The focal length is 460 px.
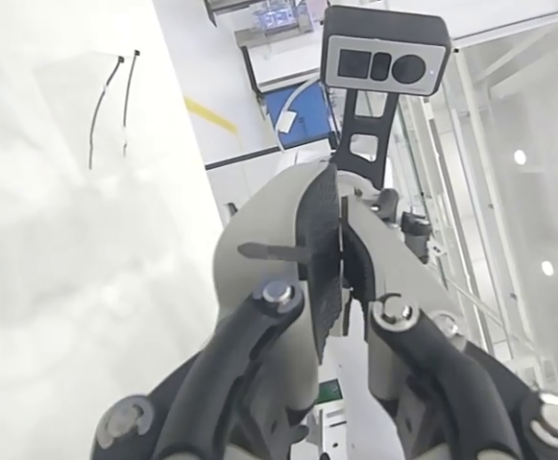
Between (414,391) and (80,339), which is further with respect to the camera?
(80,339)

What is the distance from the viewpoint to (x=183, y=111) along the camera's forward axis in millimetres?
648

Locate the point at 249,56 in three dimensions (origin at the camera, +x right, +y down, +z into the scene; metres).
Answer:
(-0.292, -1.766, 4.312)

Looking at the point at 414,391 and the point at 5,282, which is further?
the point at 5,282

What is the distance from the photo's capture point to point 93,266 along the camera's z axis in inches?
13.80

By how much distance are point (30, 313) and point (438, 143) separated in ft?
19.106

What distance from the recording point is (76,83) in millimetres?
397

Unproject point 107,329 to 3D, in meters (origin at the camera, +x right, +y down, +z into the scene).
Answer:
(-0.125, 0.073, 0.348)

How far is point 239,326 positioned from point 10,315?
0.225 m

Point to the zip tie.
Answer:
(127, 103)

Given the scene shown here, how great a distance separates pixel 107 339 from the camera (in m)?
0.345

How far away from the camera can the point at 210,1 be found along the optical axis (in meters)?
3.761

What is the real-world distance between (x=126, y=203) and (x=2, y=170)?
137 mm

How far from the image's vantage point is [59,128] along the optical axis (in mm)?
354

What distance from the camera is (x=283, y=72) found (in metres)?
4.186

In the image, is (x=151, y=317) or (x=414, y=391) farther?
(x=151, y=317)

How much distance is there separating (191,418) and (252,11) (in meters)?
4.603

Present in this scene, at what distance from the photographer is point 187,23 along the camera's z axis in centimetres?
309.2
